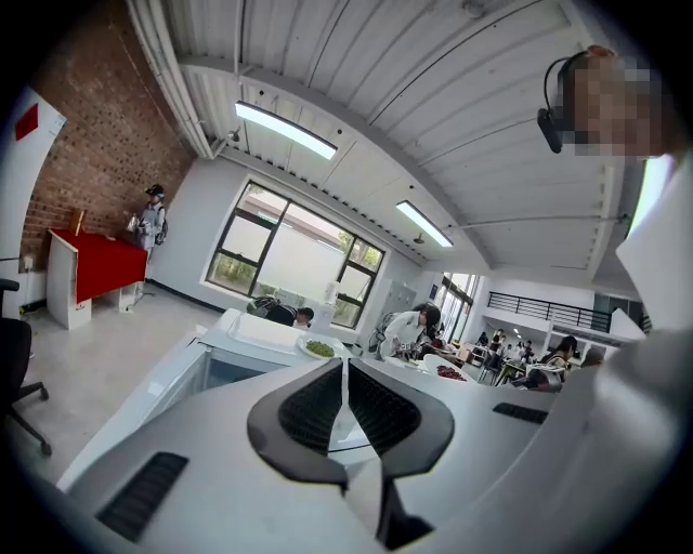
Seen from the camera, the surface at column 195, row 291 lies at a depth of 2.45 meters.
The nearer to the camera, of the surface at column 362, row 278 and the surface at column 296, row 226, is the surface at column 296, row 226.
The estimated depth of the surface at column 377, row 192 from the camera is 2.54 meters.
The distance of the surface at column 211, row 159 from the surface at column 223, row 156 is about 0.26 meters.
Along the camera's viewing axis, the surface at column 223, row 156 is 2.26 meters out.
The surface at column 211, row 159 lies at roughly 2.21 meters from the camera.
